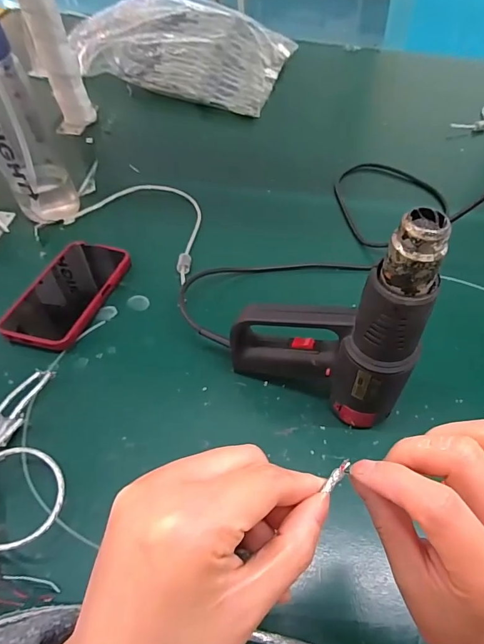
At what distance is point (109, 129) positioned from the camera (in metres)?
0.80

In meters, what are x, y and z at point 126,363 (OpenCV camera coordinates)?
(-0.125, 0.052, 0.475)

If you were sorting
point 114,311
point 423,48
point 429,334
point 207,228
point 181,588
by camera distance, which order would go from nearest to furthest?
point 181,588
point 114,311
point 429,334
point 207,228
point 423,48

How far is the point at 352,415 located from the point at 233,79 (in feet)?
2.33

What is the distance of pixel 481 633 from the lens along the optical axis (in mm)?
134

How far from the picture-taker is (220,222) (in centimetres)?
70.3

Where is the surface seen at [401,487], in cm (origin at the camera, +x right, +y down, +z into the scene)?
(6.3, 6.6, 14.4)

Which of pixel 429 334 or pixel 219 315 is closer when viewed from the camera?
pixel 219 315

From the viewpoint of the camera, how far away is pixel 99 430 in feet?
1.38

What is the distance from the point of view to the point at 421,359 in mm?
627

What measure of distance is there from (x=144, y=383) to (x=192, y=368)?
0.174 ft

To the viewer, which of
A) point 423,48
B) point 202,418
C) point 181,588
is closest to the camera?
point 181,588

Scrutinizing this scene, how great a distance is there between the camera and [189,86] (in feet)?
2.77

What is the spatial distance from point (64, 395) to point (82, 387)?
0.02 metres

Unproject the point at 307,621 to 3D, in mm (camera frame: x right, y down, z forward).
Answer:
(53, 247, 294)

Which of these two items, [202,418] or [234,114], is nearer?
[202,418]

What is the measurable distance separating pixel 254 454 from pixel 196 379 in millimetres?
297

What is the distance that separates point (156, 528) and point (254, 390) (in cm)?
32.3

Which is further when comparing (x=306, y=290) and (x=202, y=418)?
(x=306, y=290)

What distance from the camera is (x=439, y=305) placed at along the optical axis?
0.61 metres

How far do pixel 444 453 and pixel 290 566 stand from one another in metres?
0.07

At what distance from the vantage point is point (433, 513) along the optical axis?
132 millimetres

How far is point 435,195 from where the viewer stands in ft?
2.15
